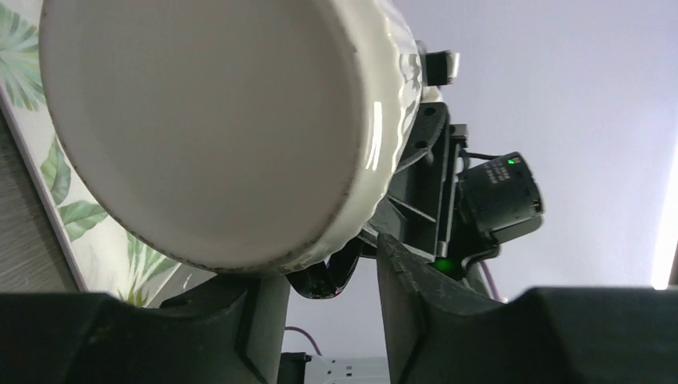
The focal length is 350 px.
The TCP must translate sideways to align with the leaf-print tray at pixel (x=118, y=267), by 21.1 centimetres left.
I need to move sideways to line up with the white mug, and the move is 2.3 centimetres left.
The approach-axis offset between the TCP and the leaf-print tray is 7.7 centimetres.
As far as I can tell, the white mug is 8.3 centimetres from the camera.
